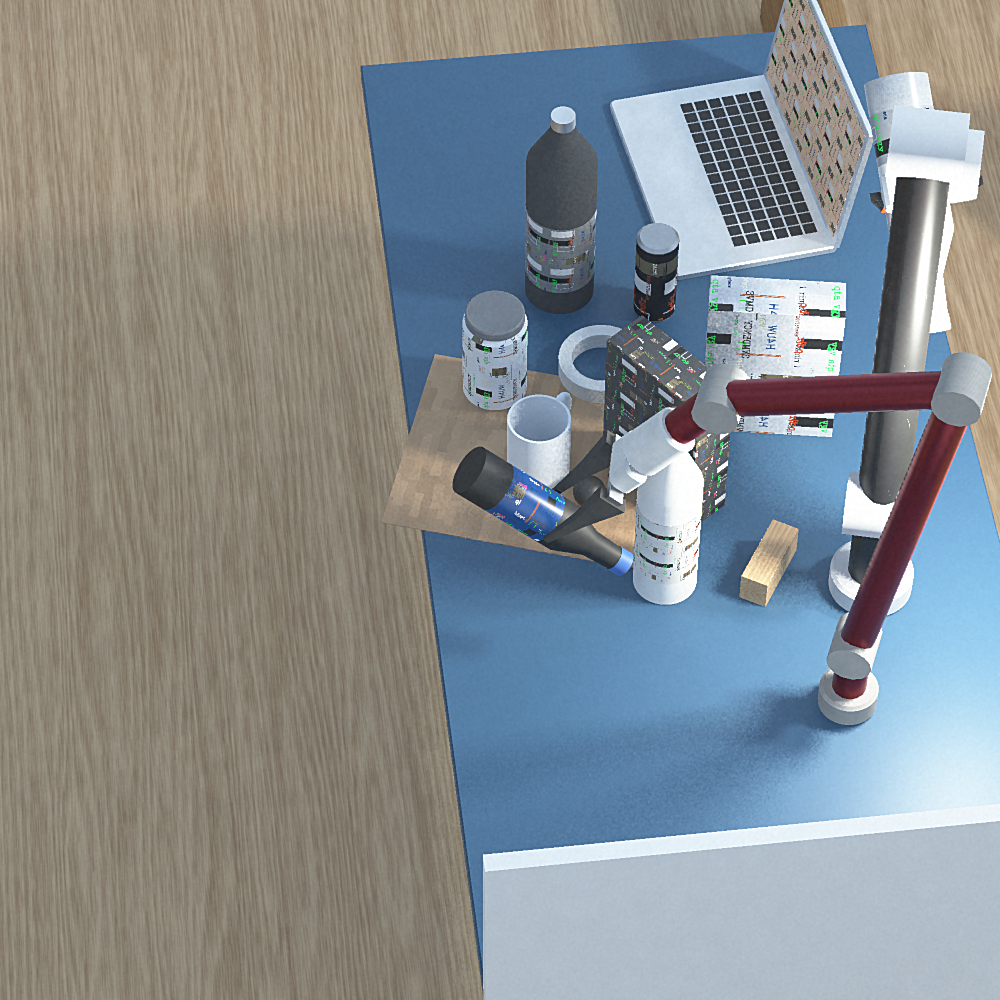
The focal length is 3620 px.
**Question:** The block at pixel (768, 563) — depth?
**Answer:** 4.29 metres

**Question:** Give the 3D distance separating the laptop at pixel (754, 154) and the box at pixel (777, 338).
**Answer:** 0.49 metres

**Question:** Tell me the distance from the viewpoint to the box at pixel (777, 338).
**Answer:** 4.33 metres

**Question:** Is the point at (849, 551) further back in the scene than the point at (292, 618)?
**Answer:** no

**Question:** Please verify whether the lens is less than 7 metres from the jar at pixel (494, 350).
**Answer:** yes

**Question:** Is the distance from the camera to the point at (652, 138) greater than the distance to the point at (398, 9)?
**Answer:** no

